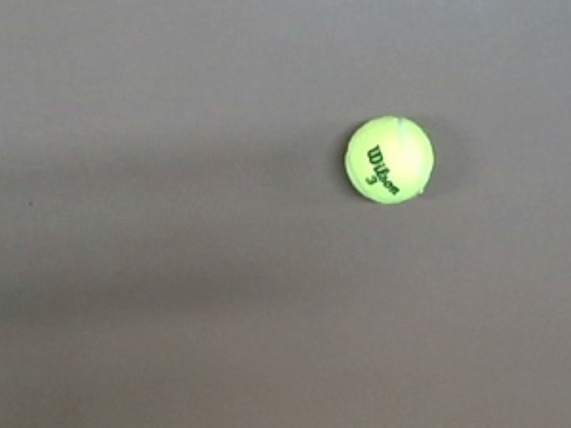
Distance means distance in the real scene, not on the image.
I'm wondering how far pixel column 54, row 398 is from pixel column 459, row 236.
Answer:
40.2cm.
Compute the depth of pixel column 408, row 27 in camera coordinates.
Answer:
59.0cm.
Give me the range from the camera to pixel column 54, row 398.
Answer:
68.7cm.
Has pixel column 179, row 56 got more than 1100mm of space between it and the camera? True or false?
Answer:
False.
